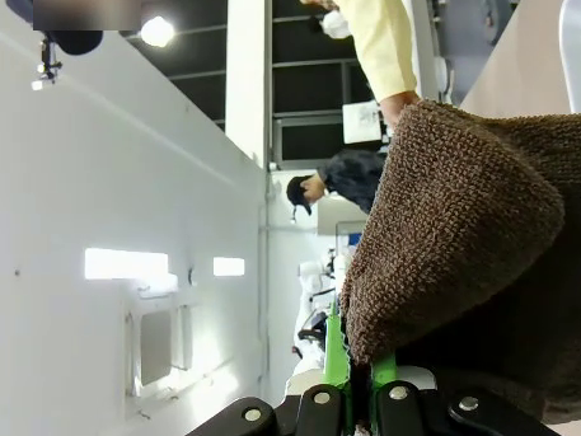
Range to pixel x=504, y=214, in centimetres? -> 9.7
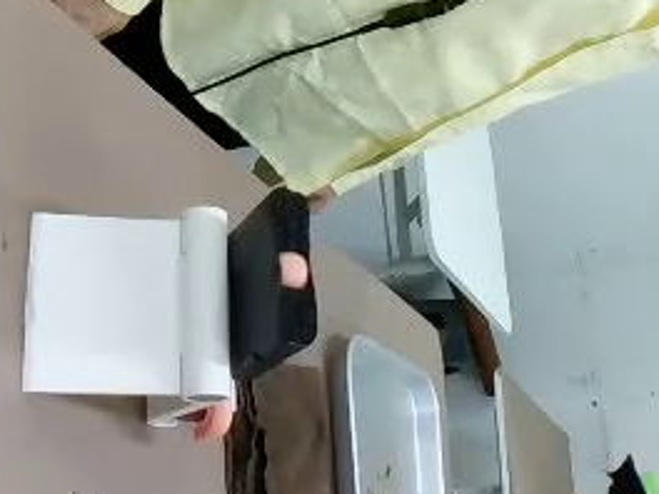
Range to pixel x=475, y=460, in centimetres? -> 392.4
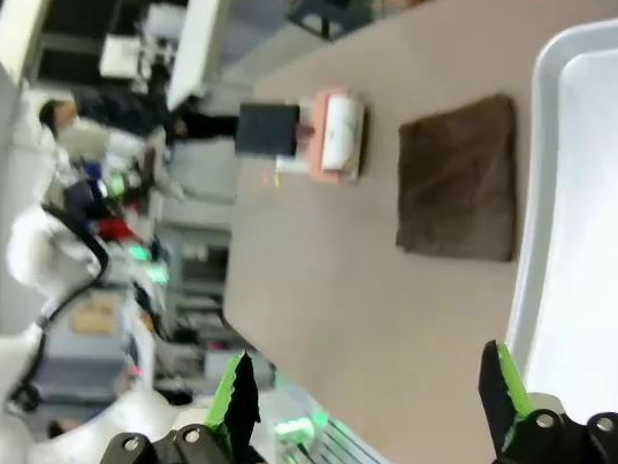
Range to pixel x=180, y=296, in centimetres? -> 212.0
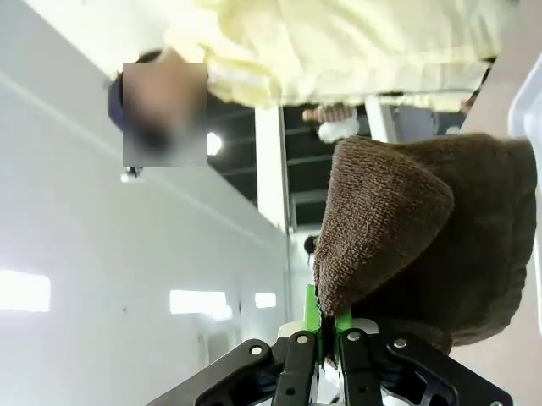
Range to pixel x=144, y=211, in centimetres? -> 224.2
